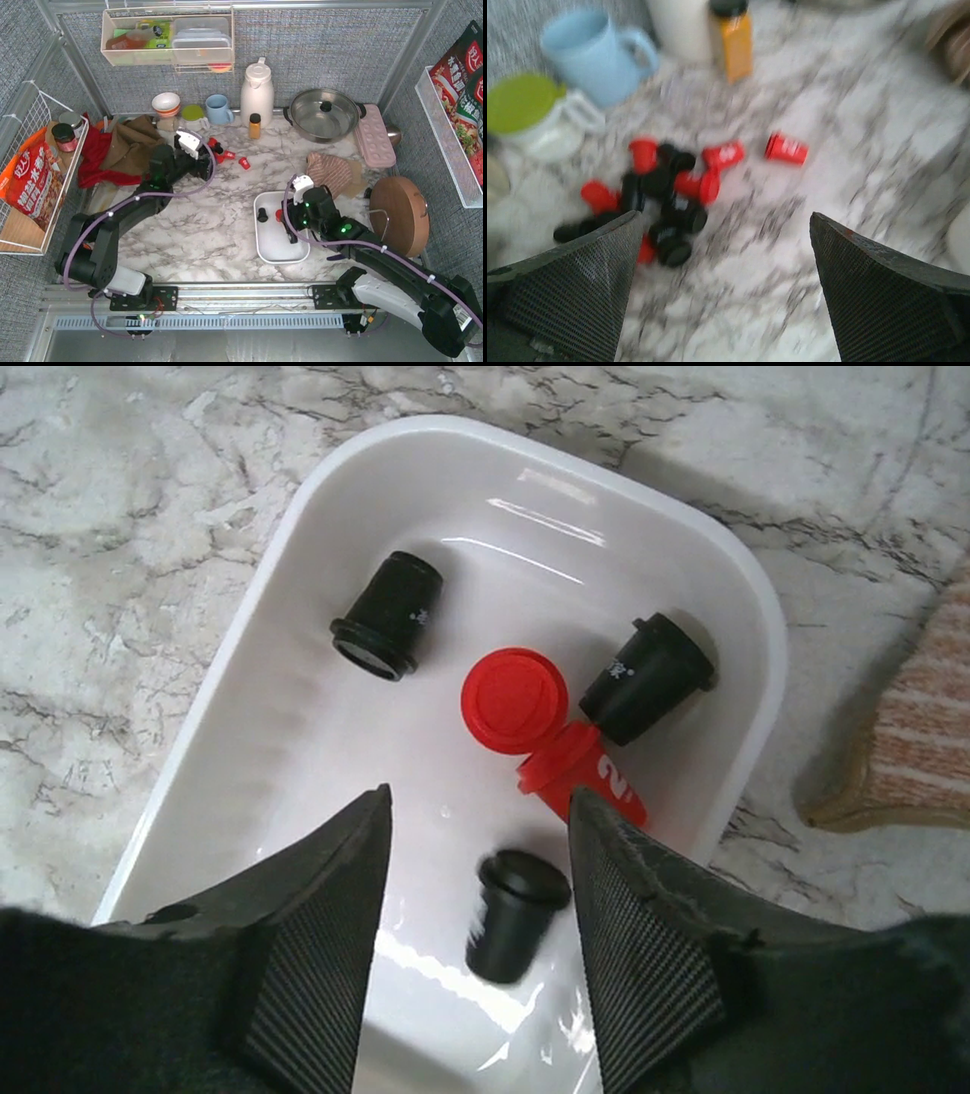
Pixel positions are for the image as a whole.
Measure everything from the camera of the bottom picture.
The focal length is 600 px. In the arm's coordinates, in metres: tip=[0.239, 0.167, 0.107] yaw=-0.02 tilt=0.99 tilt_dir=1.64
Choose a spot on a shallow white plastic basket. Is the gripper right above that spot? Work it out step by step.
Shallow white plastic basket: pixel (289, 730)
Spot straight below the gripper: (504, 801)
Error right in the picture ≈ -0.086 m
Error up in the picture ≈ 0.028 m
Picture right, in the arm's axes = (cos(yaw), sin(yaw)) = (cos(-0.02), sin(-0.02)) = (1.000, -0.020)
Picture up, in the arm's axes = (-sin(yaw), cos(yaw)) = (0.020, 1.000)
Move = error right · picture right + error up · picture up = -0.086 · (1.000, -0.020) + 0.028 · (0.020, 1.000) = (-0.085, 0.030) m
New position = tip + move = (0.239, 0.167) + (-0.085, 0.030) = (0.154, 0.197) m
Length of the move = √((-0.085)² + 0.030²) = 0.090 m
Lined up (within 0.02 m)? 0.090 ≥ 0.02, so no
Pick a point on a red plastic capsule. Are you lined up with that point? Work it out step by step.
Red plastic capsule: pixel (516, 703)
Spot straight below the gripper: (504, 801)
Error right in the picture ≈ 0.008 m
Error up in the picture ≈ 0.033 m
Picture right, in the arm's axes = (cos(yaw), sin(yaw)) = (cos(-0.02), sin(-0.02)) = (1.000, -0.020)
Picture up, in the arm's axes = (-sin(yaw), cos(yaw)) = (0.020, 1.000)
Move = error right · picture right + error up · picture up = 0.008 · (1.000, -0.020) + 0.033 · (0.020, 1.000) = (0.009, 0.033) m
New position = tip + move = (0.239, 0.167) + (0.009, 0.033) = (0.248, 0.200) m
Length of the move = √(0.009² + 0.033²) = 0.034 m
Lined up (within 0.02 m)? 0.034 ≥ 0.02, so no
